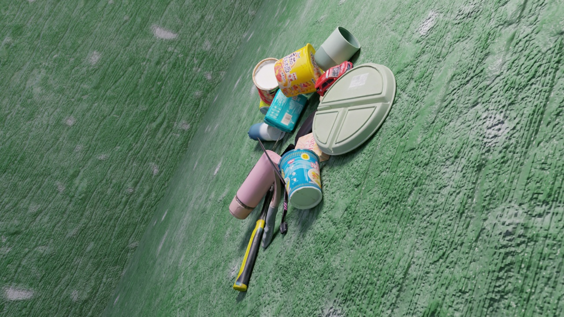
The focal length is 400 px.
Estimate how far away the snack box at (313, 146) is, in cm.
99.9
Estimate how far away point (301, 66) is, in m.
1.085
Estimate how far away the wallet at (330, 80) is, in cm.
106.1
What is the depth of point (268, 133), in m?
1.317
